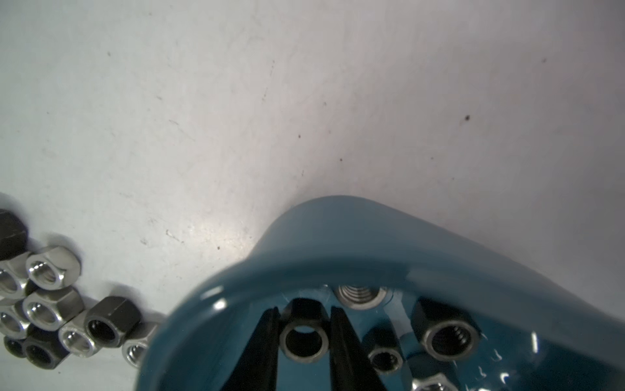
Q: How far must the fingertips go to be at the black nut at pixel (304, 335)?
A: 6 millimeters
